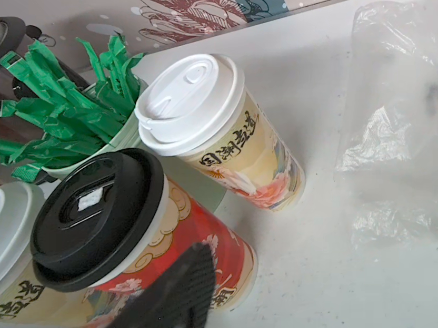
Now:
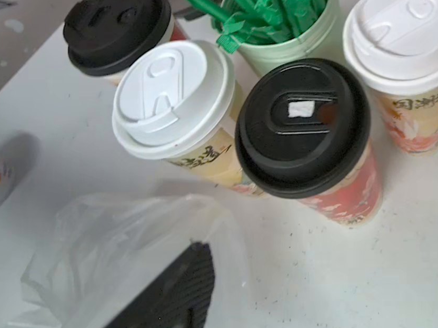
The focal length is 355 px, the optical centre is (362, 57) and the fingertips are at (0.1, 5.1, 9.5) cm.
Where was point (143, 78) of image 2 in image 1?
out of view
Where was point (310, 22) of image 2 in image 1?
[118, 125]
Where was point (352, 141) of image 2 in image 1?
[141, 206]
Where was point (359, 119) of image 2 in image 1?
[148, 184]
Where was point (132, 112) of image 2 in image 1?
out of view
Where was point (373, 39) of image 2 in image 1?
[155, 115]
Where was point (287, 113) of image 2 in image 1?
[77, 208]
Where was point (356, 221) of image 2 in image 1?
[226, 297]
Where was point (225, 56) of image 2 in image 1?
[30, 187]
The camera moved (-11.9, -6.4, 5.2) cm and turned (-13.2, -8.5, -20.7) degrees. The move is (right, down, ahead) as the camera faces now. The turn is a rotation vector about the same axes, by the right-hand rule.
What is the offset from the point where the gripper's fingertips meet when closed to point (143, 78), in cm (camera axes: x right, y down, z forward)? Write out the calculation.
Match in image 1: out of view, so can't triangulate
Depth ≈ 25.8 cm
Right of the camera = (x - centre x) * depth / focal length = (143 - 362) * 25.8 / 355 = -15.9 cm
Down from the camera = (y - centre y) * depth / focal length = (78 - 57) * 25.8 / 355 = 1.5 cm
Offset = (right, down, depth) - fingertips = (-15.9, 1.5, 25.8) - (0.1, 5.1, 9.5) = (-16.0, -3.6, 16.3) cm
Would closing now pinch that exact spot? no
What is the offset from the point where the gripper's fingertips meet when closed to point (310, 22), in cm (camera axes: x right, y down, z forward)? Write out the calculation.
Match in image 1: (118, 125)
Lens distortion: small
With the camera's turn undone = (118, 125) rotated by (13.2, 8.5, 20.7) degrees = (193, -33)
Shift in x = 193 - 310 = -117 px
Pixels from centre = 193 - 362 = -169 px
Depth = (focal length * move right - pixels from centre * move ahead) / shift = (355 * (-11.9) - (-169) * 5.2) / (-117) = (-4224.5 - (-878.8)) / (-117) = -3345.7 / (-117) = 28.6 cm
Right of the camera ≈ -4.1 cm
Down from the camera ≈ -2.6 cm
Offset = (right, down, depth) - fingertips = (-4.1, -2.6, 28.6) - (0.1, 5.1, 9.5) = (-4.2, -7.7, 19.1) cm
Would closing now pinch that exact spot? no
